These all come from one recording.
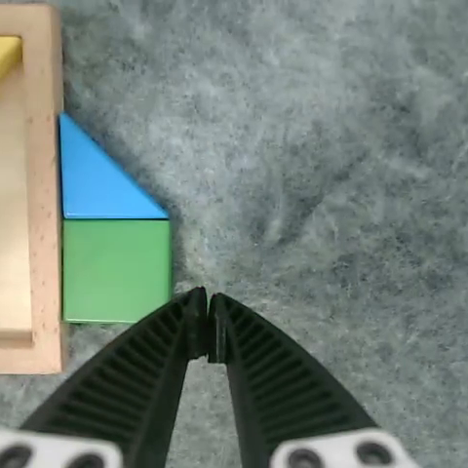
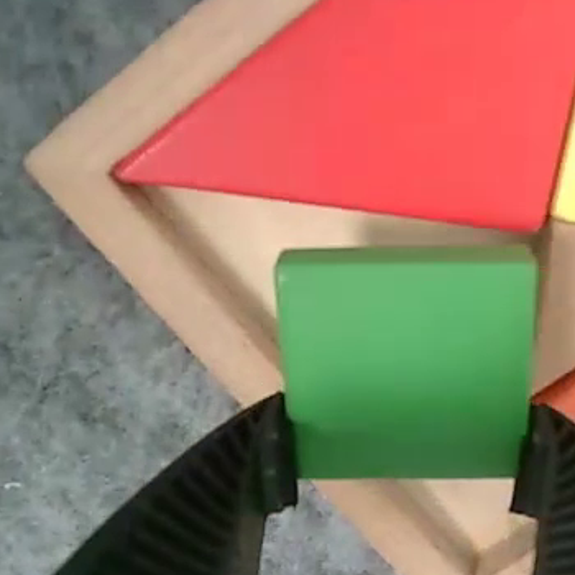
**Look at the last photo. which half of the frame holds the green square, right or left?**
Right.

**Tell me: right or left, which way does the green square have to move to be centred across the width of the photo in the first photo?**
Right.

